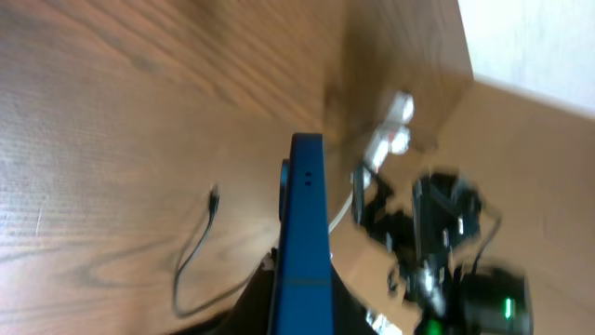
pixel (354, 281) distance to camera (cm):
103.8
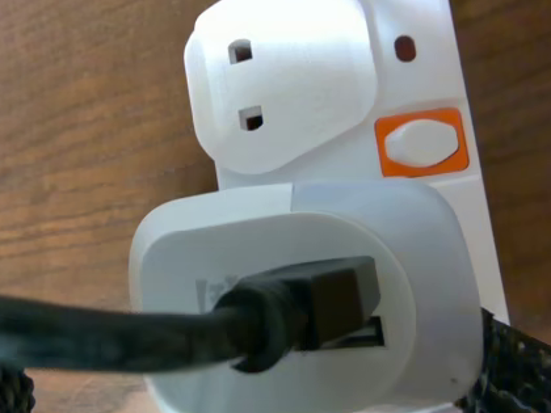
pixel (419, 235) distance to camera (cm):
7.6
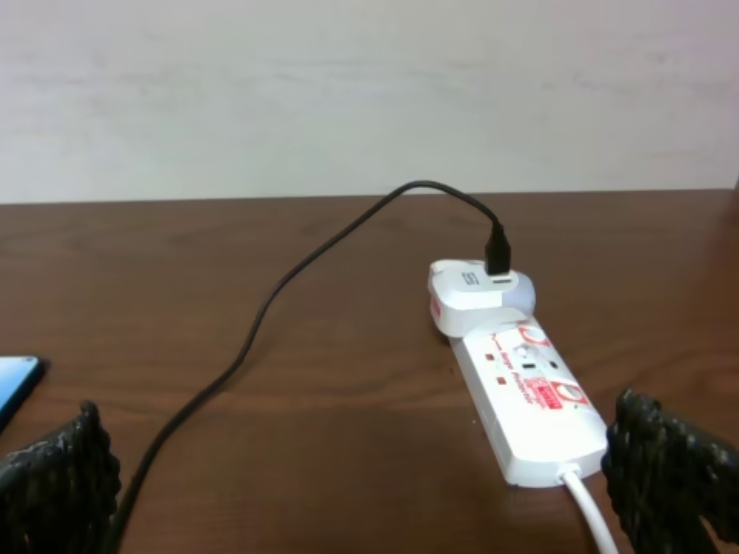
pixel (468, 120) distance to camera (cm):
58.6
